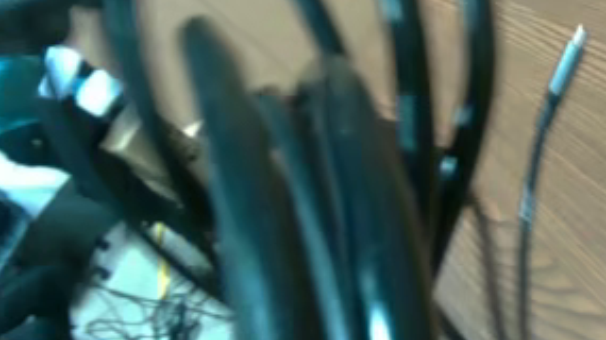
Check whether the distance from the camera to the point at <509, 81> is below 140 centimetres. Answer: Yep
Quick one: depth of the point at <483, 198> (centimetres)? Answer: 57.3 centimetres
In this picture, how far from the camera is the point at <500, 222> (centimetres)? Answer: 54.1 centimetres
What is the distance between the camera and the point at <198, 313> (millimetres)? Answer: 2840 millimetres
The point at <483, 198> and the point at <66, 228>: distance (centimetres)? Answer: 344.6 centimetres
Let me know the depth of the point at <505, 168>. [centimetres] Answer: 57.2 centimetres
